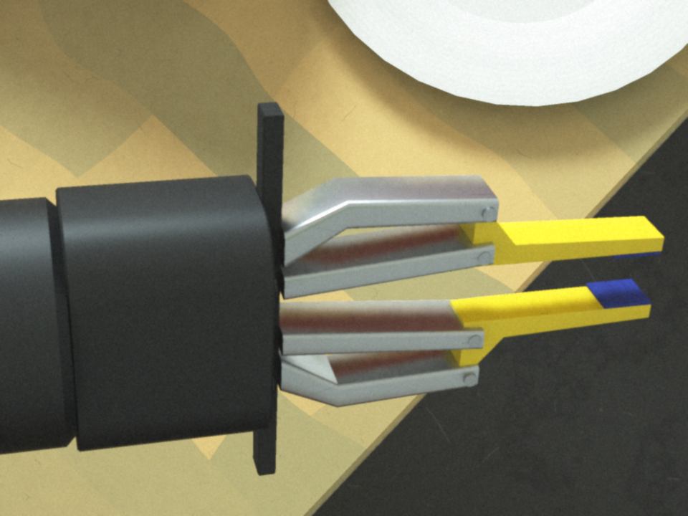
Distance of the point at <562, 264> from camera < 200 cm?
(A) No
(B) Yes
B
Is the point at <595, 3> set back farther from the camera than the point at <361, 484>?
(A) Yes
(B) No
B
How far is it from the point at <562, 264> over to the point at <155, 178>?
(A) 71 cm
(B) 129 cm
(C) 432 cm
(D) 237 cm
A
